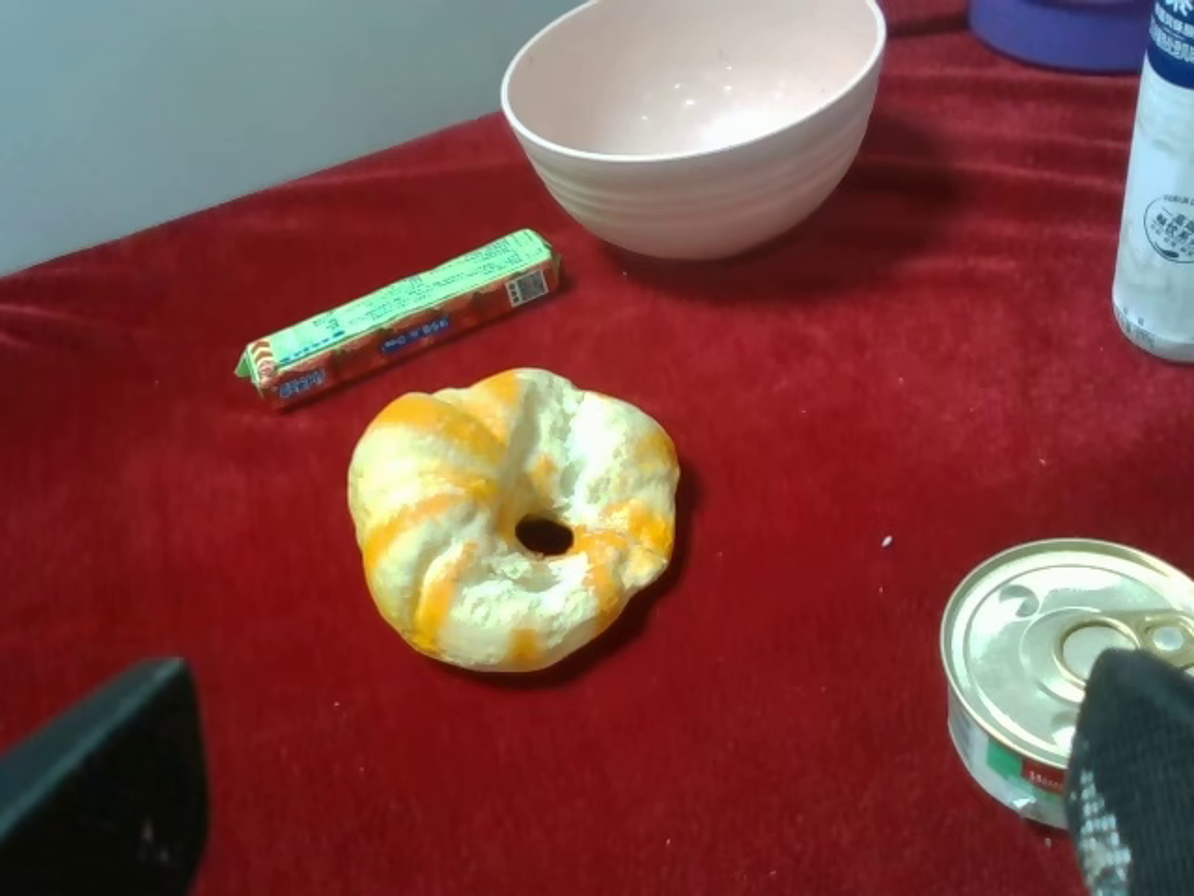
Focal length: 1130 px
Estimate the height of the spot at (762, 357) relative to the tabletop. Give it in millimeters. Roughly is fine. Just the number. 0
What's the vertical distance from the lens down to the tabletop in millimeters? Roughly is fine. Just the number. 278
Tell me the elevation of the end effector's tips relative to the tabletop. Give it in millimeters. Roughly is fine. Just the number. 170
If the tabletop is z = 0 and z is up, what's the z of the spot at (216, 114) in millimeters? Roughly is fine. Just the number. 38
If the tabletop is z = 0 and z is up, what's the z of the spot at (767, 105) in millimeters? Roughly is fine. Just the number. 18
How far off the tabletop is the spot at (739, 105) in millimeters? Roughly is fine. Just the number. 18
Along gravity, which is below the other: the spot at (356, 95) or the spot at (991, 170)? spot at (991, 170)
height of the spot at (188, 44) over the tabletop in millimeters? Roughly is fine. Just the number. 73
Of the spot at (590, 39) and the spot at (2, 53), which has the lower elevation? spot at (590, 39)
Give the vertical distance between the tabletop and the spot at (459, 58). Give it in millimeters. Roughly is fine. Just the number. 25
